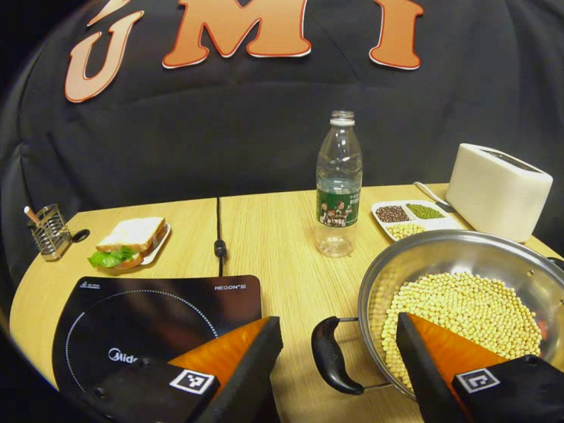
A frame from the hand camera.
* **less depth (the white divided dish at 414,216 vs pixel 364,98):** The white divided dish at 414,216.
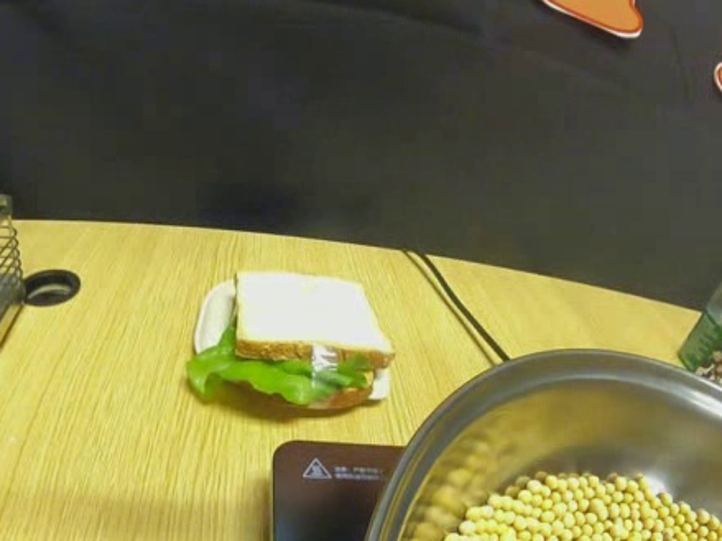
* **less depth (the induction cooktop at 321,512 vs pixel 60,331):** The induction cooktop at 321,512.
